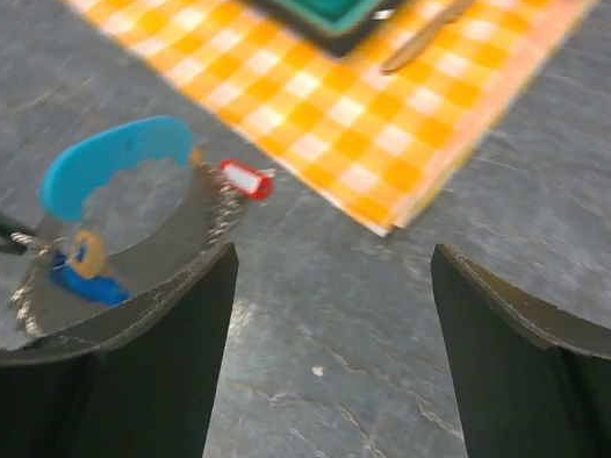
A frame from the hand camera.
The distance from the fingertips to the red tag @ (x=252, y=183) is 23.5 cm.
